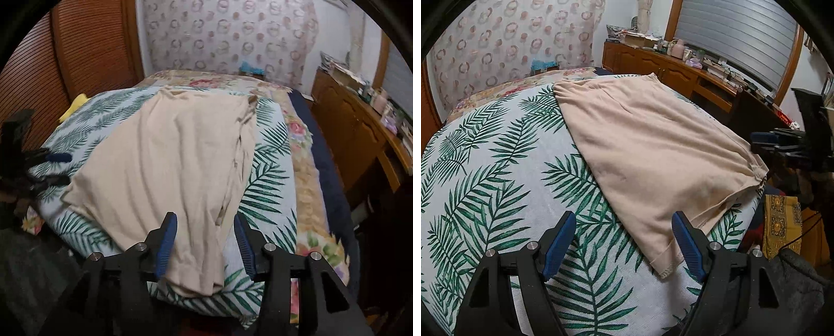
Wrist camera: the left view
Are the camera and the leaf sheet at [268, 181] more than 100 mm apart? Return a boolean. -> True
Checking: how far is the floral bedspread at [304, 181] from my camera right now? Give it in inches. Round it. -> Approximately 21 in.
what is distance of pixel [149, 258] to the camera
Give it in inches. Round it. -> Approximately 3 in.
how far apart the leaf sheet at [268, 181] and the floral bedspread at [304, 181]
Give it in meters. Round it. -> Approximately 0.42 m.
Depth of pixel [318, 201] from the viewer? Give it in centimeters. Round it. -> Approximately 48 cm.
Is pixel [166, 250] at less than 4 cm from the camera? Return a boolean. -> False
